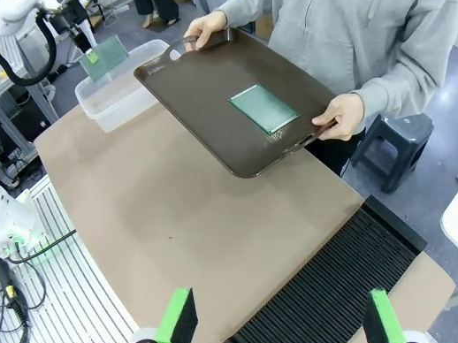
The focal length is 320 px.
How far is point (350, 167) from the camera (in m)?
1.86
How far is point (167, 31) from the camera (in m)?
2.39
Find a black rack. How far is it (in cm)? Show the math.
Pixel: (324, 293)
Endpoints: (298, 271), (356, 330)
Size in pixels = √((356 - 298)² + (330 - 271)²) = 83 px
Real size ≈ 17.8 cm
Depth = focal length · real size / size in pixels = 320 · 17.8 / 83 = 68.6 cm
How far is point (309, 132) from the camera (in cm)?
60.6
